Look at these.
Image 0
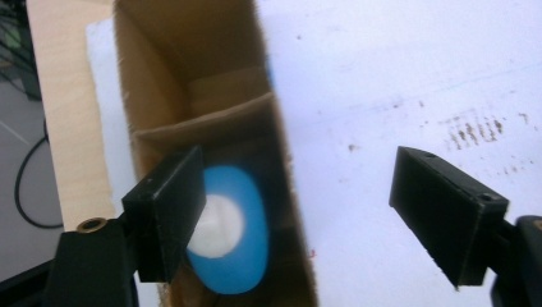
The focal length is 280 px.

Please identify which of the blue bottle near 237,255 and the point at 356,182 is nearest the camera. The blue bottle near 237,255
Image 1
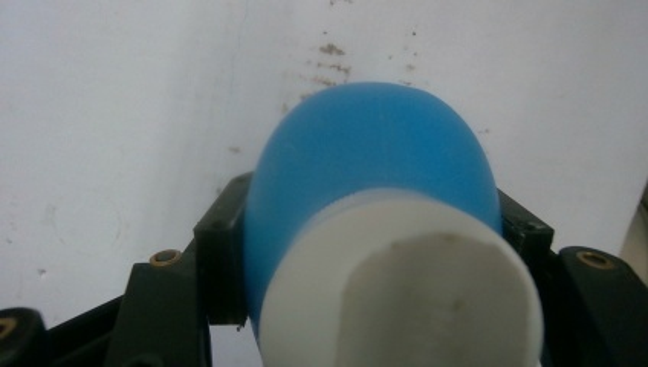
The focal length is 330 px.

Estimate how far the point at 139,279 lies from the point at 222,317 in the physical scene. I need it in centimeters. ~2.3 cm
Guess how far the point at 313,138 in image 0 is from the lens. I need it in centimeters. ~33.9 cm
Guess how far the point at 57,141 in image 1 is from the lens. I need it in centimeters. ~23.1 cm
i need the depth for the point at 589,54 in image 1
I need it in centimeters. ~22.1 cm
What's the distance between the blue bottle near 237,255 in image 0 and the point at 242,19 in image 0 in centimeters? ~19.6 cm
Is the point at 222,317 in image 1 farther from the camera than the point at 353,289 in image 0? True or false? False
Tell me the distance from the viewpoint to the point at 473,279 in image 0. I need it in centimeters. ~7.2 cm
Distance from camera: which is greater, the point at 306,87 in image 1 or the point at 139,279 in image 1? The point at 306,87 in image 1
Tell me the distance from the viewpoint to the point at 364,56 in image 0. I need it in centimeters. ~34.6 cm
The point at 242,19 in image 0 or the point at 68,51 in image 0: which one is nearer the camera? The point at 242,19 in image 0
